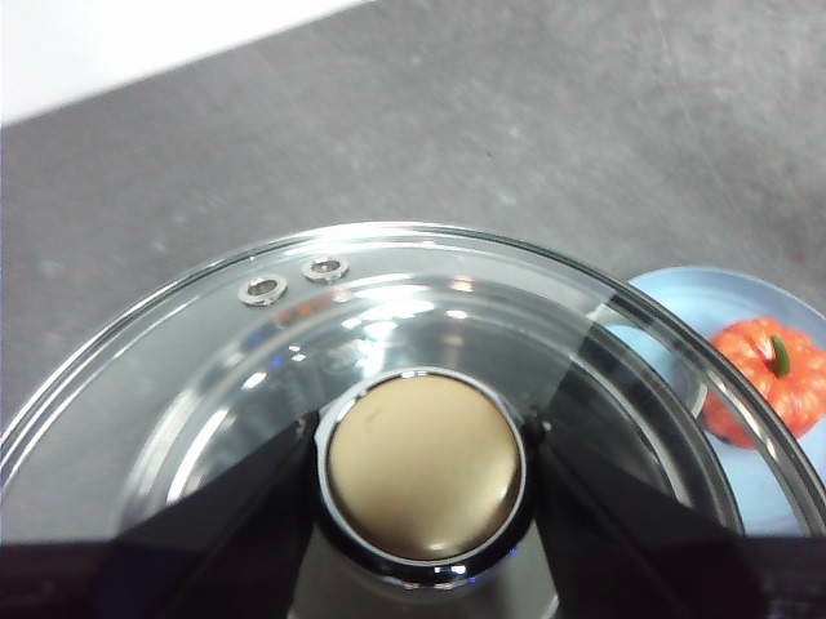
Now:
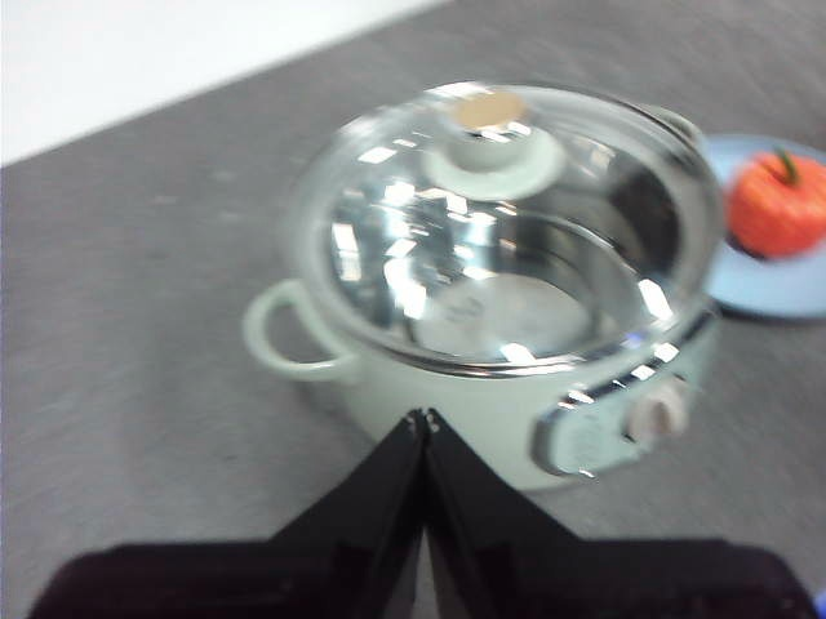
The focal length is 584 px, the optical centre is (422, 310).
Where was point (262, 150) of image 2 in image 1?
[108, 223]
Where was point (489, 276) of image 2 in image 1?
hidden
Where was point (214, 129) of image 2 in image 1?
[41, 182]
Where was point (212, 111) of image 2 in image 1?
[39, 151]
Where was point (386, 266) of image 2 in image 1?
hidden
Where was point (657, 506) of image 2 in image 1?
out of view
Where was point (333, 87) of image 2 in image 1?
[209, 125]
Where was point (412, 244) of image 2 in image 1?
hidden
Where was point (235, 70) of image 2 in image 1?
[74, 86]
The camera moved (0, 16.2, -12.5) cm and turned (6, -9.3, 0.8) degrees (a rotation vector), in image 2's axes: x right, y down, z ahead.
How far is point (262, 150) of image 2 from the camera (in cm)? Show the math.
In image 1: (108, 223)
Lens distortion: small
With the camera's turn undone = (108, 223) rotated by (-6, 9.3, -0.8) degrees = (223, 292)
Shift in y = 292 - 150 = 142 px
Pixels from centre = 292 - 310 = -18 px
Depth = (focal length · move down - pixels from centre · move ahead) / shift = (584 · 16.2 - (-18) · (-12.5)) / 142 = (9460.8 - 225) / 142 = 9235.8 / 142 = 65.0 cm
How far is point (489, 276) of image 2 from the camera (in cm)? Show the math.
In image 1: hidden, so can't triangulate
Depth ≈ 46.5 cm
